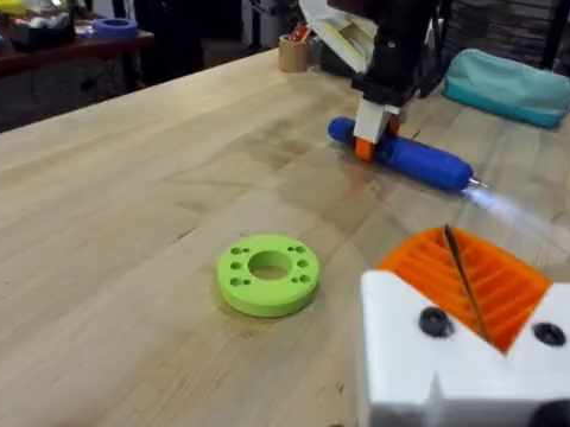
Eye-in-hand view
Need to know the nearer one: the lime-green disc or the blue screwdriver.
the lime-green disc
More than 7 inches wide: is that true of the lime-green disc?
no
